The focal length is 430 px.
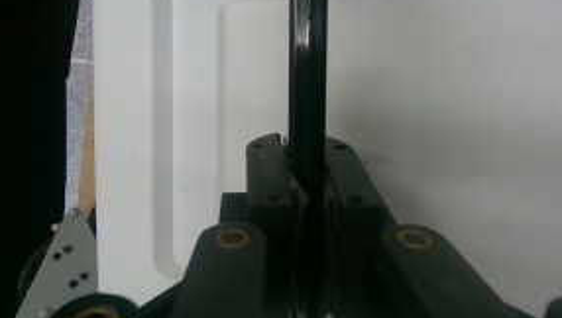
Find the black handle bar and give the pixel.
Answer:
(307,36)

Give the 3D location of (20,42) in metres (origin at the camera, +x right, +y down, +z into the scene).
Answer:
(-0.649, -0.291, 1.017)

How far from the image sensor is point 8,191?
108.7cm

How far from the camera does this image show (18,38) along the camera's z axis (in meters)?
1.011

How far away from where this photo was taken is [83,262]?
0.252 m

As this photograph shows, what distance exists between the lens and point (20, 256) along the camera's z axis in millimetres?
1150

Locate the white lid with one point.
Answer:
(480, 57)

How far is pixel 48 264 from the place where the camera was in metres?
0.251

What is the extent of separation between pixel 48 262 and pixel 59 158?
1.077 metres

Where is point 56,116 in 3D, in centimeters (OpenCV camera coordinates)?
(-63.7, -11.9, 116.9)

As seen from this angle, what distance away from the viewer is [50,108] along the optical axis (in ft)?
3.761

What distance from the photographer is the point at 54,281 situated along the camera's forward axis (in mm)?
245

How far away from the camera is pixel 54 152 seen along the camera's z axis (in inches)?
46.60
